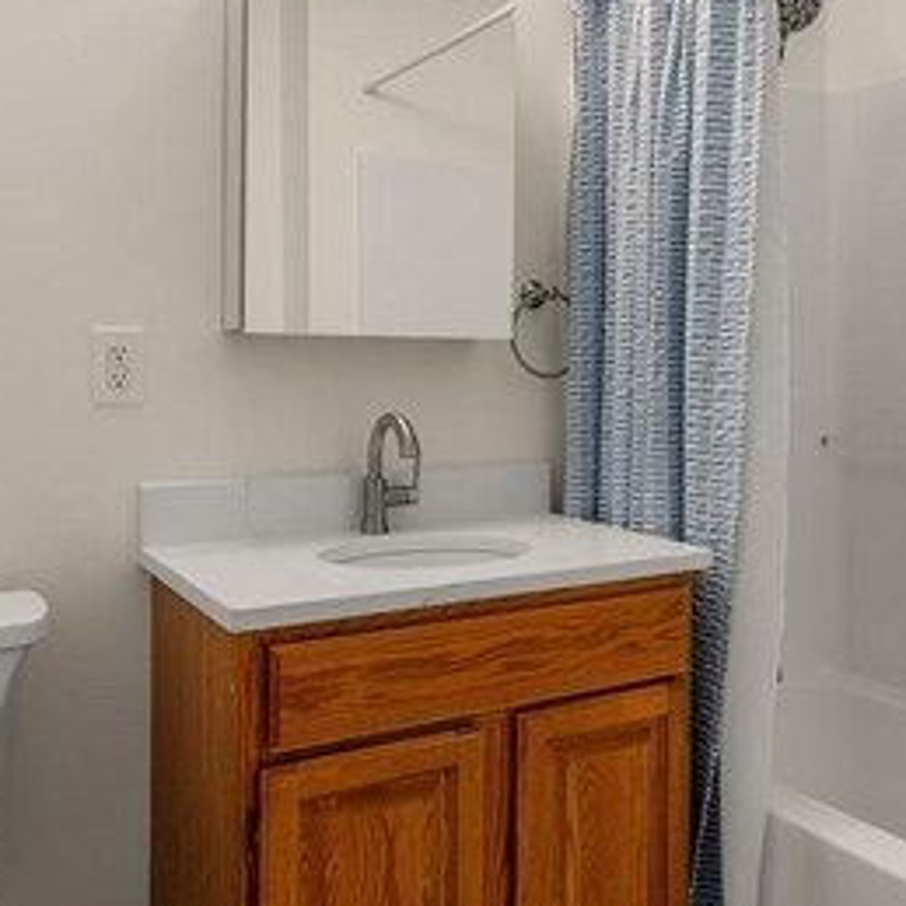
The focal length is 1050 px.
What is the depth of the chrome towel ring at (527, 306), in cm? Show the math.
Endpoints: (539, 279), (537, 379)
Physical size ≈ 20.9 cm
Apparent size = √((539 - 537)² + (379 - 279)²) = 100 px
Depth = focal length · physical size / apparent size = 1050 · 20.9 / 100 = 219.4 cm
